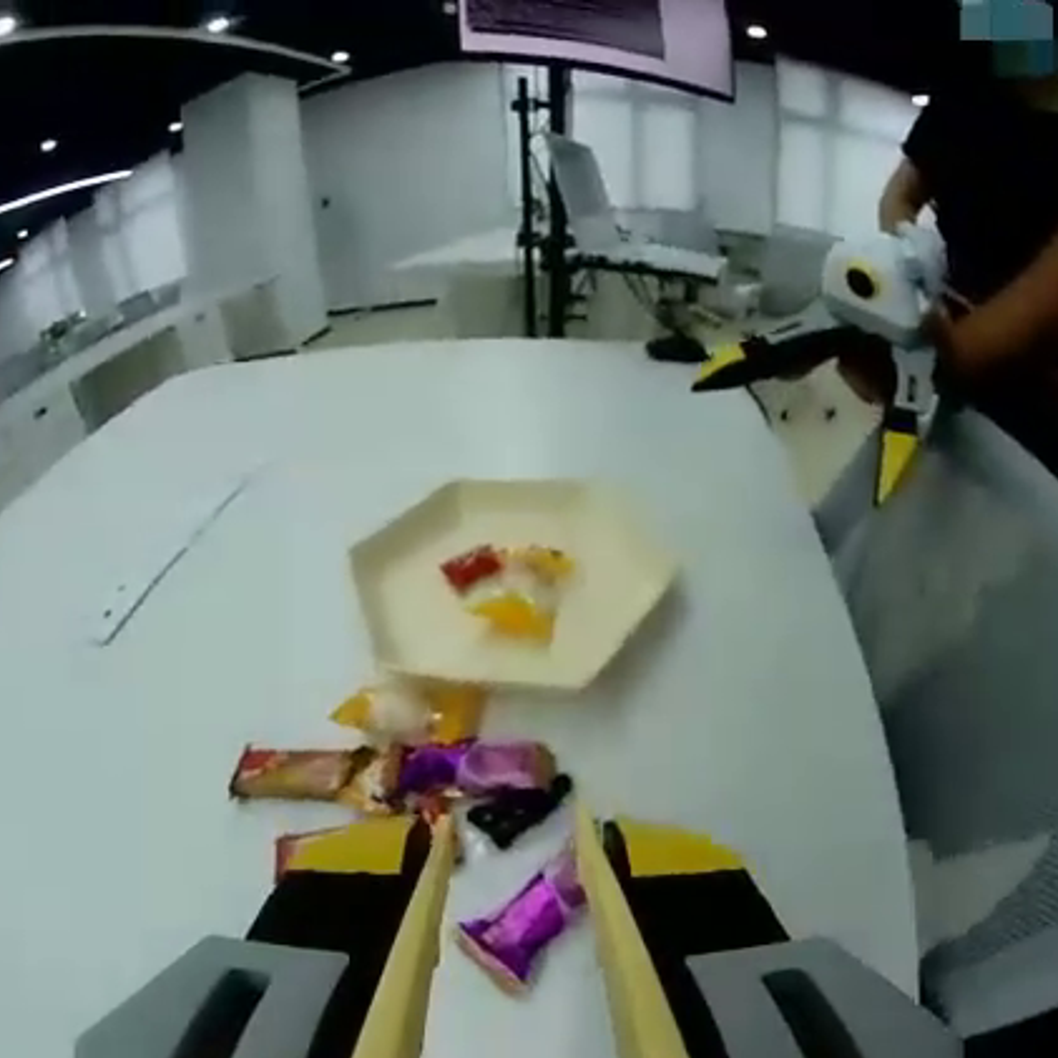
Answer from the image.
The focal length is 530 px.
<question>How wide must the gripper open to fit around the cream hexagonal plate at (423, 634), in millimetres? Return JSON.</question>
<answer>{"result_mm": 211}</answer>
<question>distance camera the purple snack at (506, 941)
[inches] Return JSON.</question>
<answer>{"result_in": 7.4}</answer>
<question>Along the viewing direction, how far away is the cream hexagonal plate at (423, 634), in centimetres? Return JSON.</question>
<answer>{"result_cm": 33.6}</answer>
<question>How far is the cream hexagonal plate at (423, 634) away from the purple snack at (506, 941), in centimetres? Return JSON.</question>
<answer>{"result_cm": 19.8}</answer>
